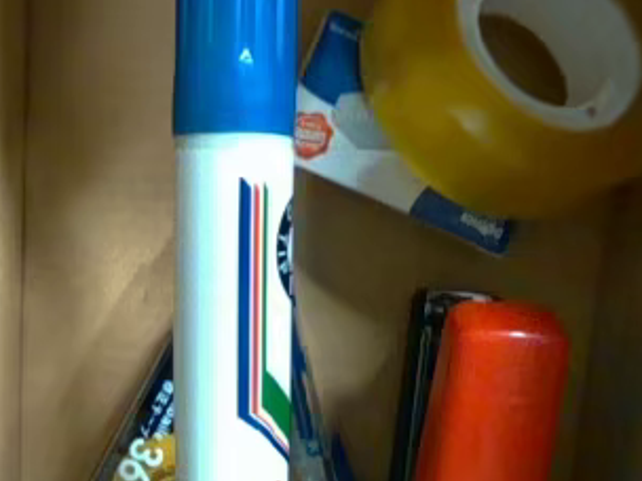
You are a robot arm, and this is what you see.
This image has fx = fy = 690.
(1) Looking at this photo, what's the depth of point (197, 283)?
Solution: 7.8 centimeters
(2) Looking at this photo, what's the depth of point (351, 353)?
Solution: 15.8 centimeters
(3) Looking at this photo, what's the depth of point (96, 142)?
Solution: 15.2 centimeters
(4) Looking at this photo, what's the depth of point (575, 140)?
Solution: 12.5 centimeters
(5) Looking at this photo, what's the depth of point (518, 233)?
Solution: 15.7 centimeters
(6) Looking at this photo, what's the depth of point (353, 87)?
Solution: 13.7 centimeters
